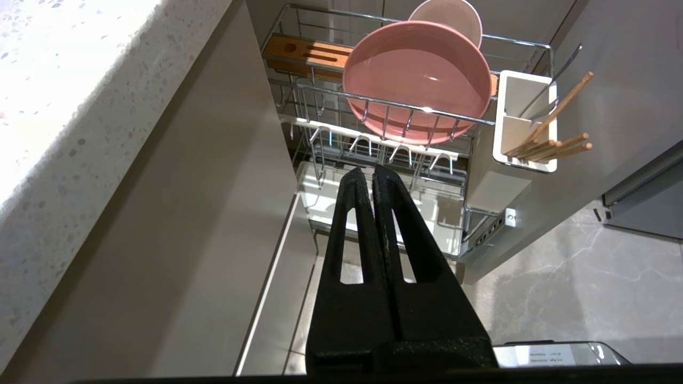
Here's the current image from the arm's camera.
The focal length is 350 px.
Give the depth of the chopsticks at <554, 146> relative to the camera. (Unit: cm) 39.4 centimetres.
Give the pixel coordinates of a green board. Not in the image.
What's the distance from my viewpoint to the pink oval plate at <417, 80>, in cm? 49.2 centimetres.
